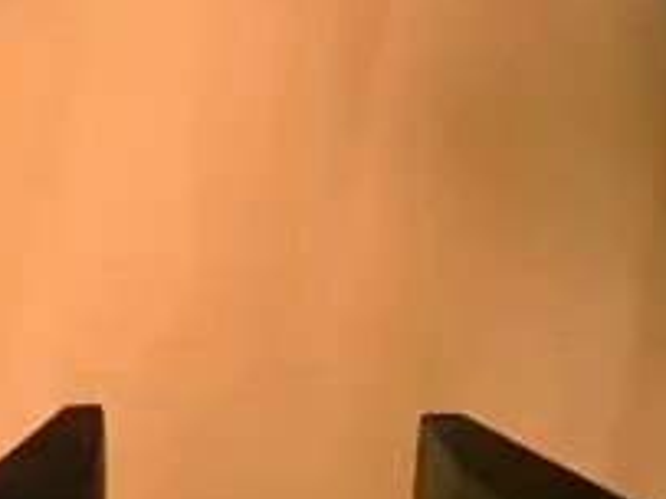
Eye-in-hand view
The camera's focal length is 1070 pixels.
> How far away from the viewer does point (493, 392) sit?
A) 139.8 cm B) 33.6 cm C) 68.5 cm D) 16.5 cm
B
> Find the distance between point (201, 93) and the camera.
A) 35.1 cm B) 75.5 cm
A
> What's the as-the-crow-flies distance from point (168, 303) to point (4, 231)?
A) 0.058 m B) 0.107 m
A
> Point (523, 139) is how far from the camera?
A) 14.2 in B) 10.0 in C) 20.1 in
A
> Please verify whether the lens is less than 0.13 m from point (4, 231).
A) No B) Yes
A
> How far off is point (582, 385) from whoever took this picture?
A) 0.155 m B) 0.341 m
B
